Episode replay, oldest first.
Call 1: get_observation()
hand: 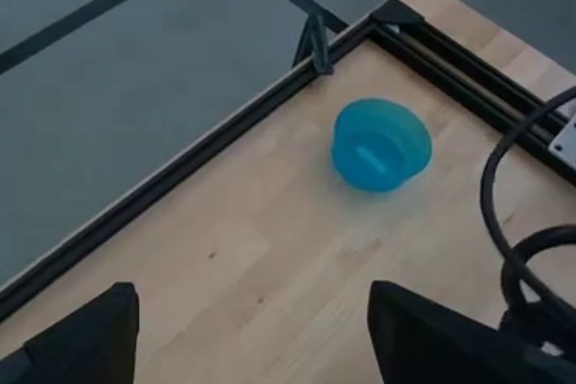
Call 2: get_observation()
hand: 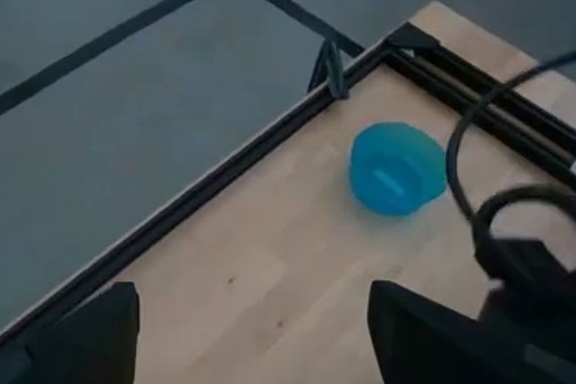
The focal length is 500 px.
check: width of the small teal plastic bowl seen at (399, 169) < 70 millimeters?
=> Nope
